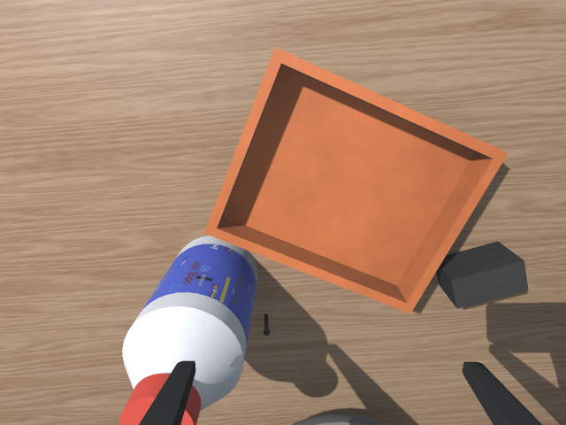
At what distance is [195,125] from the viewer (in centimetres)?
24.5

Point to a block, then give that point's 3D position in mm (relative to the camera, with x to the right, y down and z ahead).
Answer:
(481, 274), at (125, 39, 240)

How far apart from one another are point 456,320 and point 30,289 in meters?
0.319

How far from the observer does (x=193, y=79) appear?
0.236 meters

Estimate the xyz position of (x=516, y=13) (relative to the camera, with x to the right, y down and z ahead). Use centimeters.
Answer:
(13.6, -11.5, 22.3)

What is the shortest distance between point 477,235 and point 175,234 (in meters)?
0.210

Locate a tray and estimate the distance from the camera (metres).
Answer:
(348, 183), 0.252 metres

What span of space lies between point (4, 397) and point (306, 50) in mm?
360

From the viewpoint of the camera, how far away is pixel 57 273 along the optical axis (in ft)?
0.917

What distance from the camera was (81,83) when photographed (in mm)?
238

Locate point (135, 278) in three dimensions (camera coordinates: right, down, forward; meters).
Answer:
(-0.108, 0.048, 0.280)

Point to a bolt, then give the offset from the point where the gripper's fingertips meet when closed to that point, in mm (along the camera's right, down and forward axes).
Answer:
(266, 328), offset (-31, 26, 135)

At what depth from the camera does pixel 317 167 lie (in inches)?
9.82

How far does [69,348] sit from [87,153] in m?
0.158

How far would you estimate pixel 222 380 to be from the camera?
179 mm

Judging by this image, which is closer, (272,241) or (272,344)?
(272,241)

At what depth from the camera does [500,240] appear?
0.875 ft

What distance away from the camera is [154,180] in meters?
0.257

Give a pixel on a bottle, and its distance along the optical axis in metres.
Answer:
[193, 328], 0.177 metres

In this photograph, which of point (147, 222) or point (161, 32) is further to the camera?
point (147, 222)

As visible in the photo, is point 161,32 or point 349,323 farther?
point 349,323
